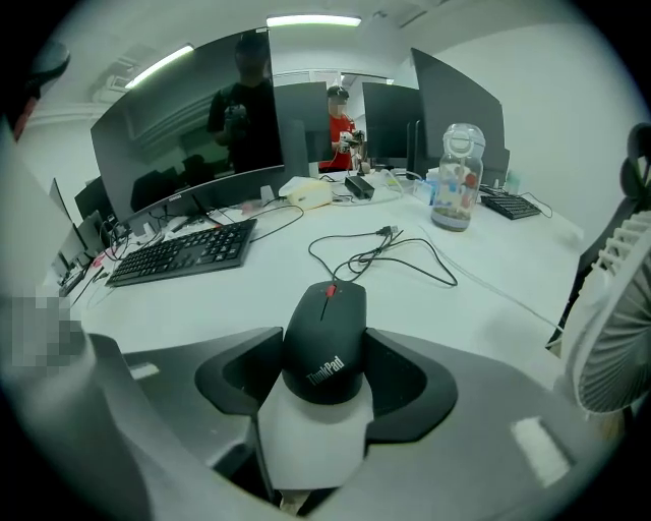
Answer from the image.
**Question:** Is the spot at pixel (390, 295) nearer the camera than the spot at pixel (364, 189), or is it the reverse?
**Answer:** spot at pixel (390, 295)

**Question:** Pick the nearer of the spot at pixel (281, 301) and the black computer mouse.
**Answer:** black computer mouse

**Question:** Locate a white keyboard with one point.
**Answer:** not in view

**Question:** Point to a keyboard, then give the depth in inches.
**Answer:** (183, 251), 8.6 inches

